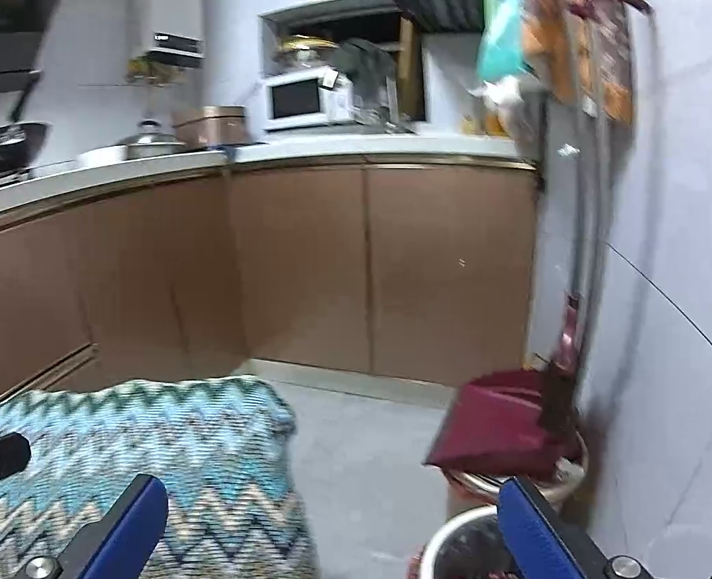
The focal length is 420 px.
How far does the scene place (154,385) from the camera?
51.7cm

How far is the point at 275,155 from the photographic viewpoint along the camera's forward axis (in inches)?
45.90

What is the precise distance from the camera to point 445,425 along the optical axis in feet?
2.364

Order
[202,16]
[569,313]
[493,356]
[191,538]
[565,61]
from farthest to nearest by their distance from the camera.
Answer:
[202,16]
[493,356]
[565,61]
[569,313]
[191,538]

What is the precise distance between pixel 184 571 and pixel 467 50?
1.692 metres

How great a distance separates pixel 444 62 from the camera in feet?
4.662

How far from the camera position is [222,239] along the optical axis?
125.4cm

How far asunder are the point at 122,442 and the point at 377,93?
1.357 metres

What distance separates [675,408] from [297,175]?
1.063 metres

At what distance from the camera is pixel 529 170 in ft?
3.157

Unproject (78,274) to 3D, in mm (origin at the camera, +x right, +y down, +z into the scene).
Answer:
(-588, -56, 760)

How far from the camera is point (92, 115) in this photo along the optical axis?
125.9 centimetres

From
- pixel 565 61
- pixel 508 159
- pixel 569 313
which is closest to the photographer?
pixel 569 313

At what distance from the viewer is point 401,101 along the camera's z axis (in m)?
1.435

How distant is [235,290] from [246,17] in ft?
4.246

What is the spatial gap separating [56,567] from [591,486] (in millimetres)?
841

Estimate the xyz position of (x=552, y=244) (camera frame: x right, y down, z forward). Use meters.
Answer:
(0.419, -0.109, 0.831)

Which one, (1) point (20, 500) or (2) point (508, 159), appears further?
(2) point (508, 159)

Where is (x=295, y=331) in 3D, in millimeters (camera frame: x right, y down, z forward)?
(-195, 132, 1337)

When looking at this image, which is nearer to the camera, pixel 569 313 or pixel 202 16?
pixel 569 313

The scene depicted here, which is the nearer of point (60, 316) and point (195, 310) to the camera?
point (60, 316)

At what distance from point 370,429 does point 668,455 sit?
35.21 inches

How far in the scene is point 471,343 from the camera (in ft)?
3.785
